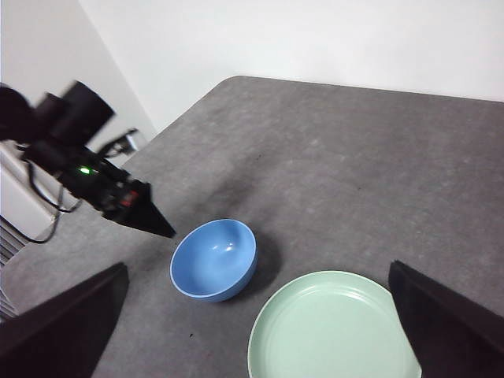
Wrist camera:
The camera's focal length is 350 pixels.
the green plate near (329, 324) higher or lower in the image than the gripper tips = Lower
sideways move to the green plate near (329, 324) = Right: 9 cm
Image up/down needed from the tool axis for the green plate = Down
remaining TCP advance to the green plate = 25 cm
